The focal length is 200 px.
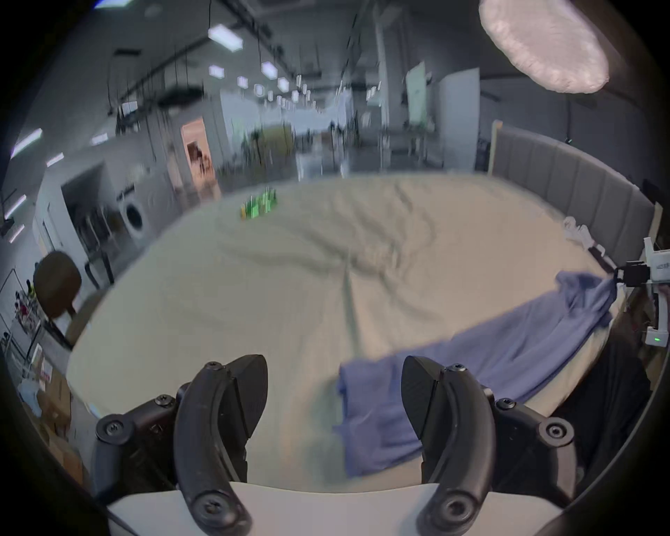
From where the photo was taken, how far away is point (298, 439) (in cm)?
16.0

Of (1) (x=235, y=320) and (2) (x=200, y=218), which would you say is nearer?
(1) (x=235, y=320)

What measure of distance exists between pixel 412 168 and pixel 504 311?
3.757 m

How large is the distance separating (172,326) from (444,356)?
0.458 metres

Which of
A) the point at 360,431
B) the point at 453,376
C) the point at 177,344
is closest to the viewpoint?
the point at 453,376

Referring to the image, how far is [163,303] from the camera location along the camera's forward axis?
1.119ft

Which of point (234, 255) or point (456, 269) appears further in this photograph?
point (234, 255)

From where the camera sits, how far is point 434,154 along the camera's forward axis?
330.5 cm

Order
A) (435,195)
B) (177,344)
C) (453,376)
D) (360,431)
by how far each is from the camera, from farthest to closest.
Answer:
1. (435,195)
2. (177,344)
3. (360,431)
4. (453,376)

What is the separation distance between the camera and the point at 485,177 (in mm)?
914

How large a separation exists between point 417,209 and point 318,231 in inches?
12.28

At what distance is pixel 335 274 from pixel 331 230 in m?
0.170

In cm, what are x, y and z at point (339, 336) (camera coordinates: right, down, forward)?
(0.6, 9.3, 26.1)

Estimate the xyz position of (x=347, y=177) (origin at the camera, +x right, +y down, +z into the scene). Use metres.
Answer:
(0.060, -0.450, 0.914)

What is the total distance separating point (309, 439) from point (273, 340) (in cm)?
14.6

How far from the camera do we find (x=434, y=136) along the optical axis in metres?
3.104

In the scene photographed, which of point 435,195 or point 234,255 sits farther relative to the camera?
point 435,195

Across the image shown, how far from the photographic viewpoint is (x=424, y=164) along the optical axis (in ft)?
11.028

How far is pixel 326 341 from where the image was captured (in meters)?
0.257

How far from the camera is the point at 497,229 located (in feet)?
1.436

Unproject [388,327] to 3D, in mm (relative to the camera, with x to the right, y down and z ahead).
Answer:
(75, 82, 263)

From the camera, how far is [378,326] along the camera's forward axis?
0.267 metres

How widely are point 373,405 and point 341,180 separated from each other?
0.887 m
